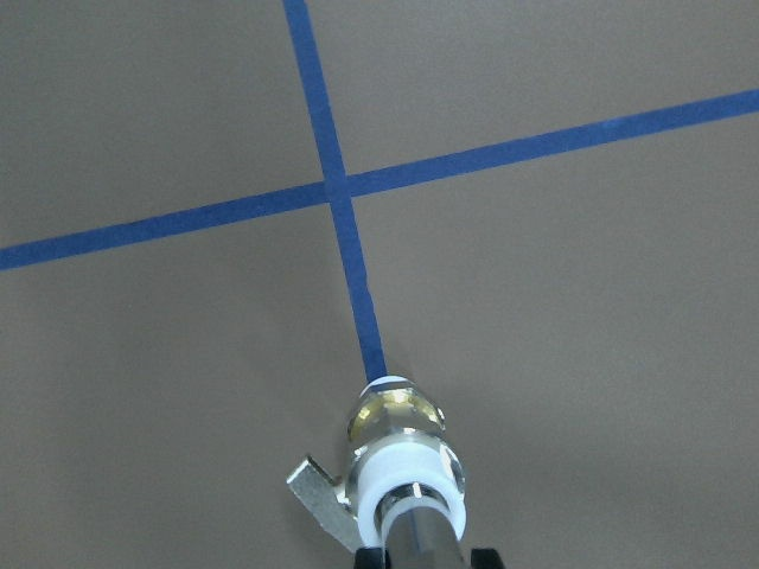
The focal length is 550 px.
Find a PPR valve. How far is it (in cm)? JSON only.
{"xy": [404, 467], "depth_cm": 18.0}
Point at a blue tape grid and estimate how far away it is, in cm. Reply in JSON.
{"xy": [338, 189], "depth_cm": 24.8}
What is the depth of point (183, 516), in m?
0.265
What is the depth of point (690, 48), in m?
0.240
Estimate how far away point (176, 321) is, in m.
0.255
